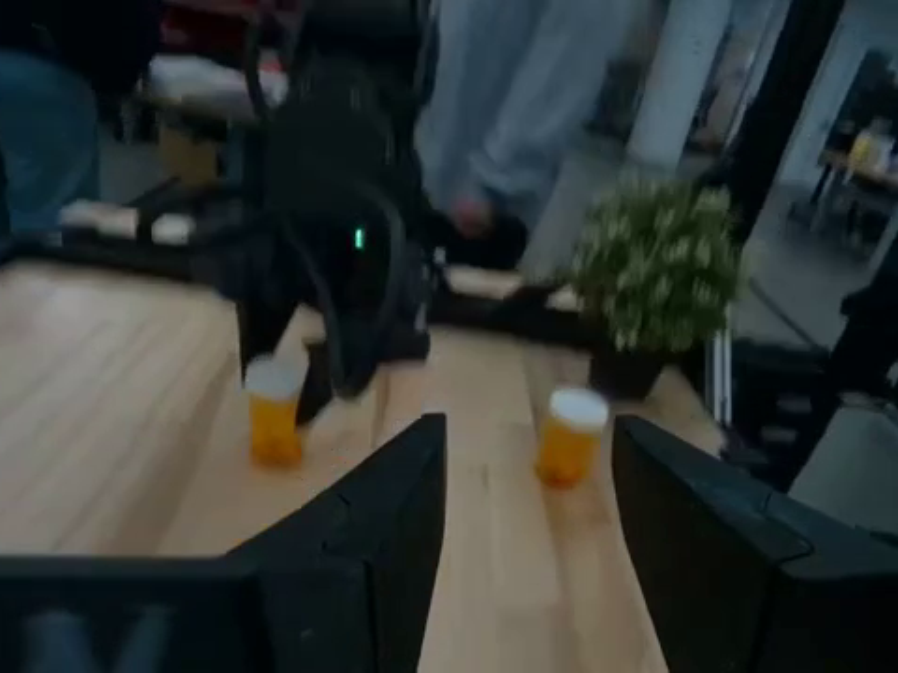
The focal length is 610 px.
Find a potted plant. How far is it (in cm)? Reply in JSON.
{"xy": [653, 279], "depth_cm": 50.4}
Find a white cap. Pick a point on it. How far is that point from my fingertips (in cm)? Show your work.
Where the fingertips would meet: at (541, 447), depth ≈ 11.0 cm
White cap: at (579, 404), depth ≈ 46.9 cm
Forward = object depth - fingertip depth = 46.9 - 11.0 = 35.9 cm
Right of the fingertips ≈ 6.2 cm
Down from the fingertips ≈ 2.9 cm
Distance = √(forward² + right² + down²) = √(35.9² + 6.2² + 2.9²) = 36.5 cm
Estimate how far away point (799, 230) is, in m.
5.100
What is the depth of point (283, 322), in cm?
42.9
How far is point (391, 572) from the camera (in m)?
0.064
